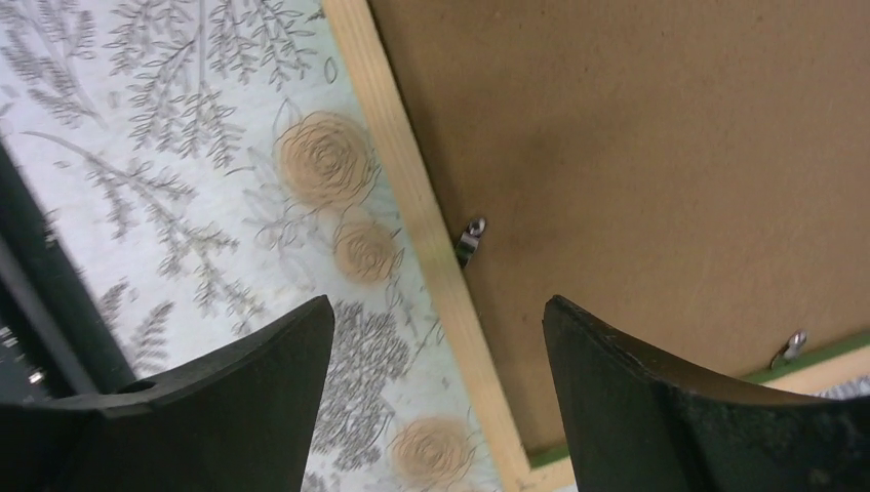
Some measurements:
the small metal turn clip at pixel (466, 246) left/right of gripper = right
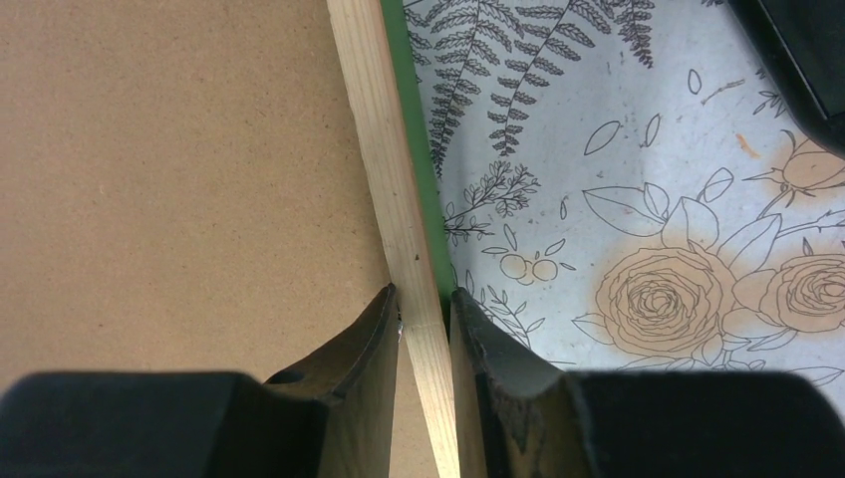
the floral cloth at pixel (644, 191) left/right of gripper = right
